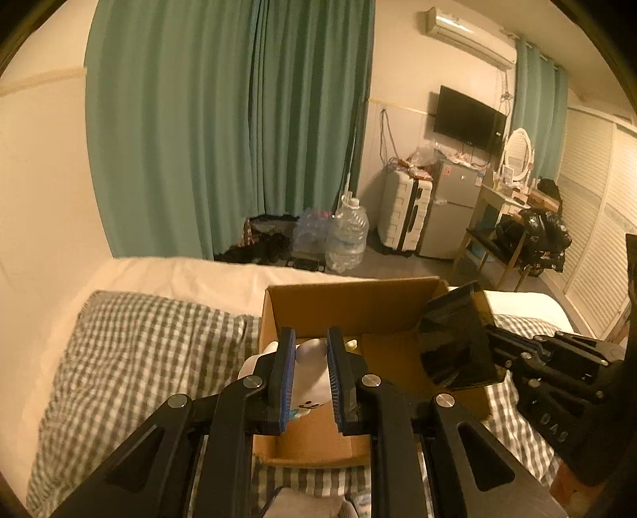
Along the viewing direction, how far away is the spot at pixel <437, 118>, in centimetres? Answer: Close to 151.2 centimetres.
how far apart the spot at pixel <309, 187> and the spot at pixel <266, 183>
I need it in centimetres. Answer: roughly 38.7 centimetres
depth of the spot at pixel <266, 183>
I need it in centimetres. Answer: I'd estimate 207.9 centimetres.
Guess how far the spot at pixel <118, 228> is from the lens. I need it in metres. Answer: It's about 0.594 metres away.
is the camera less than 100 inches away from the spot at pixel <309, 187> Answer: yes
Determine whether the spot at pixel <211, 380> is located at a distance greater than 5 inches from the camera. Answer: yes
